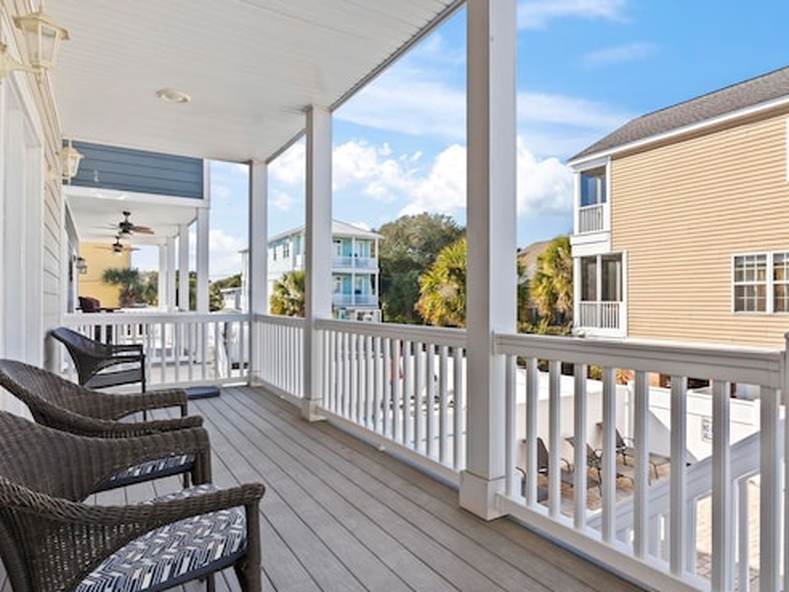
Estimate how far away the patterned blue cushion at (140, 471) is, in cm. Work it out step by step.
Edges: (99, 488), (189, 483)
True span ≈ 31.2 cm
Span in pixels = √((189 - 99)² + (488 - 483)²) = 90 px
Focal length ≈ 540 px
Depth = focal length × true span / span in pixels = 540 × 31.2 / 90 = 187.2 cm
